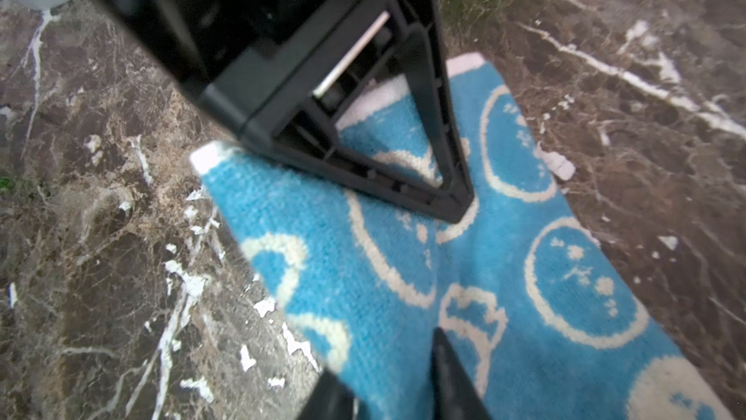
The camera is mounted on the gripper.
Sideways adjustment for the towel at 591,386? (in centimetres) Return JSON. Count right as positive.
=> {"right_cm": 7.3}
